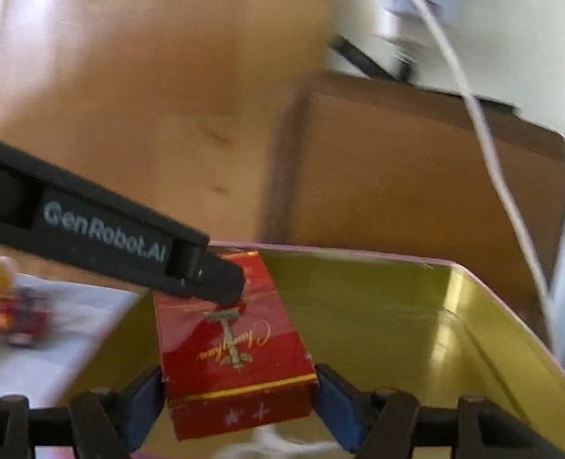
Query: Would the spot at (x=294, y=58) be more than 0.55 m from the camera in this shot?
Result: no
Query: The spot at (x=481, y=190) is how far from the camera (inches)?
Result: 15.3 in
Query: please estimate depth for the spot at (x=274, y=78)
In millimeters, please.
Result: 383 mm
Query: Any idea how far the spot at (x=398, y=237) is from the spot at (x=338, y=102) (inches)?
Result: 5.9 in
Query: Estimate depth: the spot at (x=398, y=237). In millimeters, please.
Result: 410 mm
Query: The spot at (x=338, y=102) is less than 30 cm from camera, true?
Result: no
